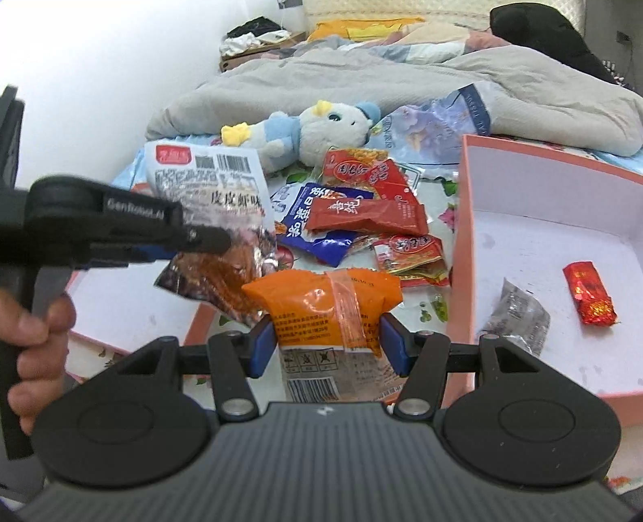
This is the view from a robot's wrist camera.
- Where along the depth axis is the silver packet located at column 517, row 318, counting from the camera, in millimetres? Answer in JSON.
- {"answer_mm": 247}
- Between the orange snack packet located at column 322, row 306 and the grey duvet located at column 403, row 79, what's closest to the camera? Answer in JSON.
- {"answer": "orange snack packet"}
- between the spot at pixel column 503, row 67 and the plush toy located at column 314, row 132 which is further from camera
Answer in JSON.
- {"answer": "spot at pixel column 503, row 67"}
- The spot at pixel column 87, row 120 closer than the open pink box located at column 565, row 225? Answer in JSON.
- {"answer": false}
